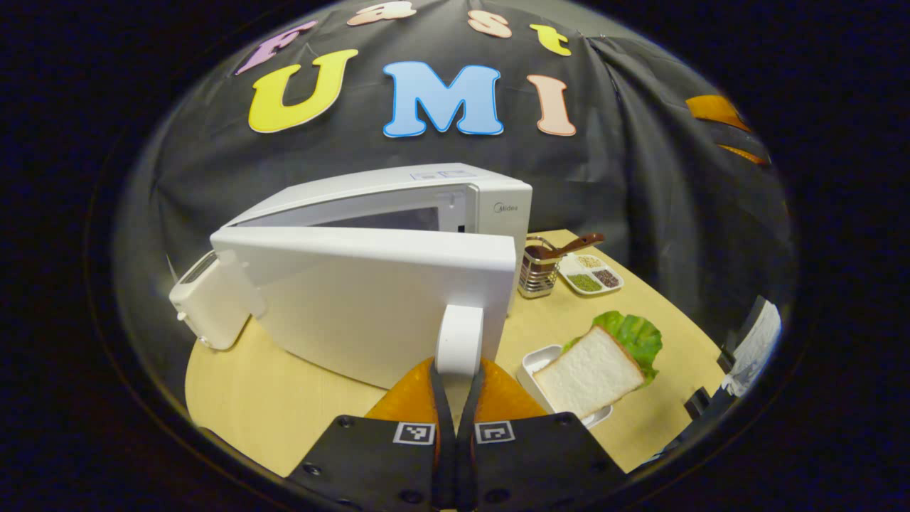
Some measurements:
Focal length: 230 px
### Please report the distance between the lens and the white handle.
0.119 metres

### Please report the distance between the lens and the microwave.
0.270 metres

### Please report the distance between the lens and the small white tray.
0.298 metres

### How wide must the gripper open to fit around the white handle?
0.025 metres

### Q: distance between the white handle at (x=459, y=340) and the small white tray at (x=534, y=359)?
0.245 metres

